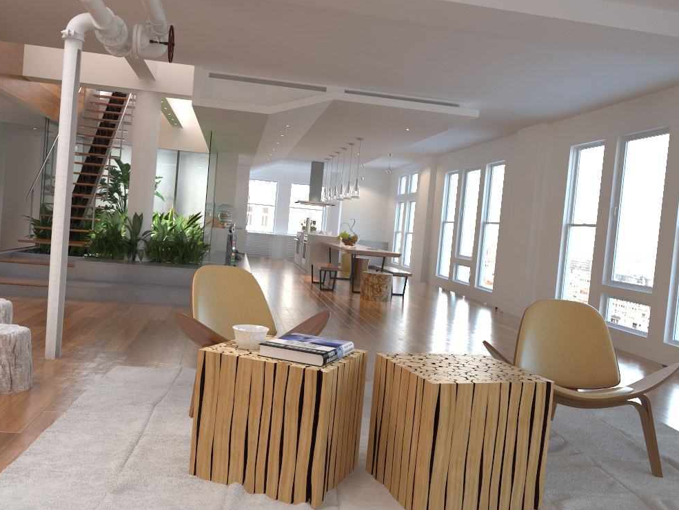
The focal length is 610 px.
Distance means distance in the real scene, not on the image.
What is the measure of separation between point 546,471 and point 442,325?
14.3ft

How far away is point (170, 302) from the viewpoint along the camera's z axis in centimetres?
691

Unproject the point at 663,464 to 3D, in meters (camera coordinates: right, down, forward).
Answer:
(1.61, 1.04, 3.05)

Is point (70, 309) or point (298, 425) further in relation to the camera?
point (70, 309)

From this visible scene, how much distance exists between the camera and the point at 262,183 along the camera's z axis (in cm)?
1703

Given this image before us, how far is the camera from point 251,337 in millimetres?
2474

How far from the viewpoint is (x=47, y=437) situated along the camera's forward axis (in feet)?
8.88

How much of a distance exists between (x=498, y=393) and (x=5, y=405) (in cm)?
243

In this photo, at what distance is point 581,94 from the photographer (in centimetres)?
664

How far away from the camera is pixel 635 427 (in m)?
3.68

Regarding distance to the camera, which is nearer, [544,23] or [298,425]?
[298,425]

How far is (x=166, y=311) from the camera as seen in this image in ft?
21.1

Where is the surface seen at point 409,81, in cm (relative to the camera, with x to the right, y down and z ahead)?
(77, -191, 672)

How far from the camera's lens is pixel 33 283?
672cm

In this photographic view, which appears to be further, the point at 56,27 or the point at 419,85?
the point at 419,85

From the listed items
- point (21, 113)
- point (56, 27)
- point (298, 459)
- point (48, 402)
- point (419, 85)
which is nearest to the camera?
point (298, 459)

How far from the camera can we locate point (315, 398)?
7.36 feet

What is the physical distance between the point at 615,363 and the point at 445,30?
298cm

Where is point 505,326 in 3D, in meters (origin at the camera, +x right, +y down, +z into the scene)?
(2.06, 0.88, 7.59)

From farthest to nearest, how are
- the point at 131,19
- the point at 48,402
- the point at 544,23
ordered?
1. the point at 131,19
2. the point at 544,23
3. the point at 48,402

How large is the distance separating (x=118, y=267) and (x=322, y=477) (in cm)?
573

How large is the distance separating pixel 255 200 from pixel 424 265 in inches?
234

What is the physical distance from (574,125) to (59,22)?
6.02 meters
